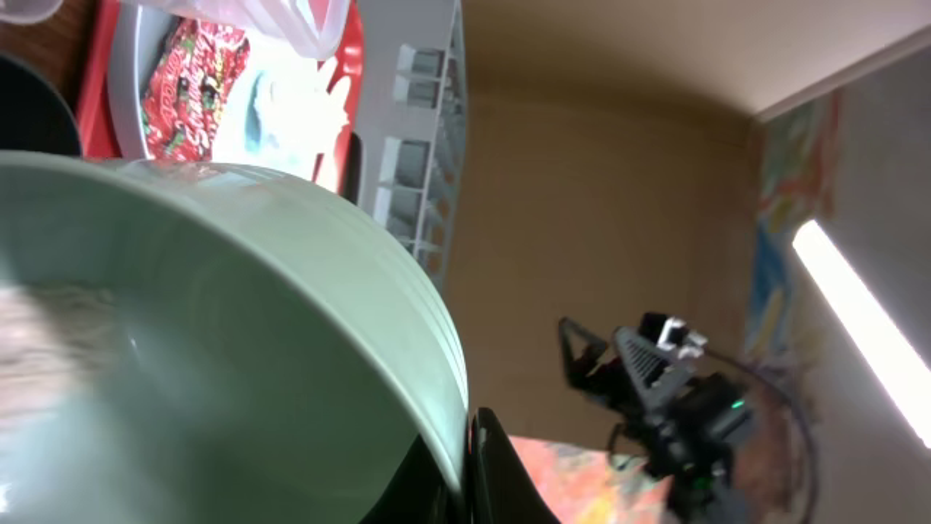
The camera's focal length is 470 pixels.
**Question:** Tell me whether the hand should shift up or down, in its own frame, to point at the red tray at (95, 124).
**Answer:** To aim directly at the red tray at (95, 124), the end effector must shift, in its own frame, up.

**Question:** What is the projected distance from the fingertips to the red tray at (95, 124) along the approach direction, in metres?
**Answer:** Around 0.114 metres to go.

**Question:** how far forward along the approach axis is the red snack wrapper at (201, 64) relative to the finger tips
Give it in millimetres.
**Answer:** About 171 millimetres, forward only.

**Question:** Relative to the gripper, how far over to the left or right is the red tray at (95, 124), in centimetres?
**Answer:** For the red tray at (95, 124): 14.3 centimetres to the left.

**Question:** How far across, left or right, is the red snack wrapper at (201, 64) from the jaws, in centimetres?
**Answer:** It comes to 12.7 centimetres to the left.

